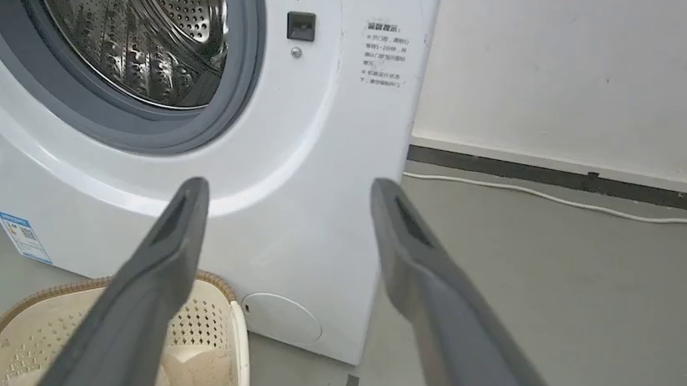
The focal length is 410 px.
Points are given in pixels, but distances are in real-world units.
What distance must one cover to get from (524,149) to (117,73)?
79.2cm

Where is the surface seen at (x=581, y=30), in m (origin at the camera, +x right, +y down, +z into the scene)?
(0.405, -0.280, 0.746)

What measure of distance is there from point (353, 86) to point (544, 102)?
25.77 inches

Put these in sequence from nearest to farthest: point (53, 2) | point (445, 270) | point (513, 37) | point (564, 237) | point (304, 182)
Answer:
1. point (445, 270)
2. point (304, 182)
3. point (53, 2)
4. point (513, 37)
5. point (564, 237)

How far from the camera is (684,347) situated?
0.693m

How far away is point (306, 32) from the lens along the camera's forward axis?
312mm

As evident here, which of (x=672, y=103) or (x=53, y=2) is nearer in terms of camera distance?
(x=53, y=2)

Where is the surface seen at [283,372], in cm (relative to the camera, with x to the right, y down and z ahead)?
(-8.7, 25.5, 59.2)

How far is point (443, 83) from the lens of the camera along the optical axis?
0.856m

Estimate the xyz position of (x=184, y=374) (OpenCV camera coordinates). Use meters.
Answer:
(-0.190, 0.218, 0.478)

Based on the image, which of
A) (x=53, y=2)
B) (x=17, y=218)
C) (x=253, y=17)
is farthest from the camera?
(x=17, y=218)

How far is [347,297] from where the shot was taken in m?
0.484

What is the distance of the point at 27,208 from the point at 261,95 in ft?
1.466

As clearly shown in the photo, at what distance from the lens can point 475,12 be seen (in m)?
0.758

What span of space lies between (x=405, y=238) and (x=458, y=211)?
0.817 metres

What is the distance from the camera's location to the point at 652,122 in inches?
32.48

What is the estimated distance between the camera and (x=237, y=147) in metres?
0.403

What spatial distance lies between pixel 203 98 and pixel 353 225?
249 mm

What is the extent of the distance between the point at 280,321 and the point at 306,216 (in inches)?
8.31

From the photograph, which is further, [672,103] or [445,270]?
[672,103]

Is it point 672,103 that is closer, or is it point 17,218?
point 17,218

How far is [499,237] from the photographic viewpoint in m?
0.835

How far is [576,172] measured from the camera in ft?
2.987
